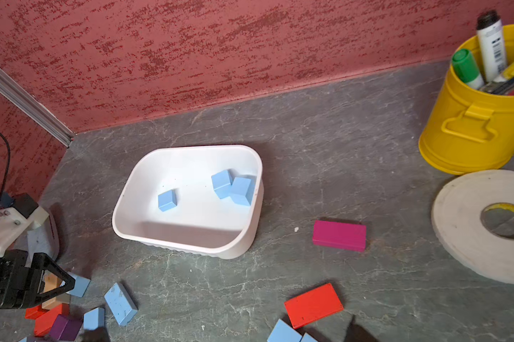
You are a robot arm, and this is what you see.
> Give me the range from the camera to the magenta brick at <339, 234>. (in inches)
12.1 in
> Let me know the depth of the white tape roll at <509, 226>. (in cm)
26.0 cm
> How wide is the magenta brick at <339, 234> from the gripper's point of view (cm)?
3.6 cm
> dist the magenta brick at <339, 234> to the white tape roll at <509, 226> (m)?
0.170 m
